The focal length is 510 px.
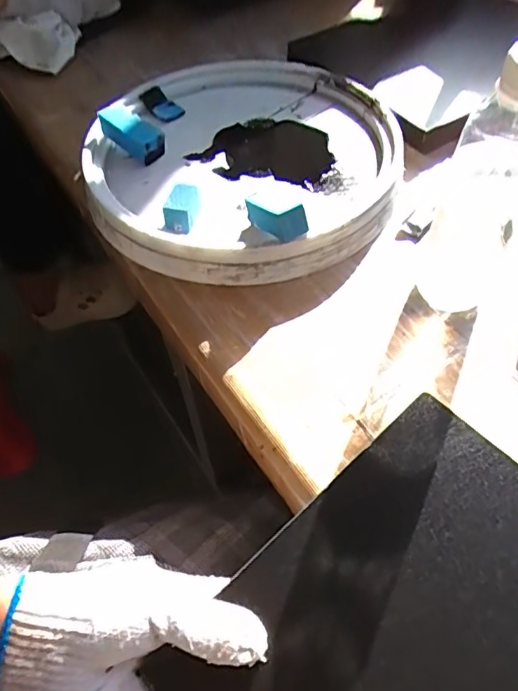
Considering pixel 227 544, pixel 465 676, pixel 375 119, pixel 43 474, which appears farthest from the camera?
pixel 43 474

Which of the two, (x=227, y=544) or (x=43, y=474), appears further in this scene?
(x=43, y=474)

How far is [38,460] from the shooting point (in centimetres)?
109.0

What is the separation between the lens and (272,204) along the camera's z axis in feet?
1.414

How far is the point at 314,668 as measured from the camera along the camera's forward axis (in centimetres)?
26.7

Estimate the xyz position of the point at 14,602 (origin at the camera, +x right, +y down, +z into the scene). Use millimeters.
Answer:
(-125, 131, 261)

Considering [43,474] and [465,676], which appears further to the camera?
[43,474]

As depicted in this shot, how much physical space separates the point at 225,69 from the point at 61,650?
54.6 cm

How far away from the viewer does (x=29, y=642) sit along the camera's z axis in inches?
9.94

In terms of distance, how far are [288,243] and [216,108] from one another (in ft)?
0.750

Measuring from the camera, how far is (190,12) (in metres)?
0.631

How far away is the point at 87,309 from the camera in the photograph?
106.3 centimetres

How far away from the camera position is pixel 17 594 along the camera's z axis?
0.264m

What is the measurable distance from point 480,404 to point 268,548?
17.6 cm

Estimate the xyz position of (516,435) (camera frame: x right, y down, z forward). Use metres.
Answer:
(0.172, 0.060, 0.341)

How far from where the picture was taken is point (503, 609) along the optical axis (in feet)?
0.879

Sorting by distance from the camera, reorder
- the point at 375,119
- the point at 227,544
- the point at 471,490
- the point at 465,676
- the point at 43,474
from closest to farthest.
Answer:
the point at 465,676 → the point at 471,490 → the point at 227,544 → the point at 375,119 → the point at 43,474

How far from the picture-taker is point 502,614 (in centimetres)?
26.7

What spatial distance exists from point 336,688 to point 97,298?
34.93 inches

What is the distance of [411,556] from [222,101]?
0.470m

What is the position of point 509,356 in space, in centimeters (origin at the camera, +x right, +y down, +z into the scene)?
(18.5, 0.8, 37.7)

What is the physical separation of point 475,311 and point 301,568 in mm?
235

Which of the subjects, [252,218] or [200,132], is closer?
[252,218]
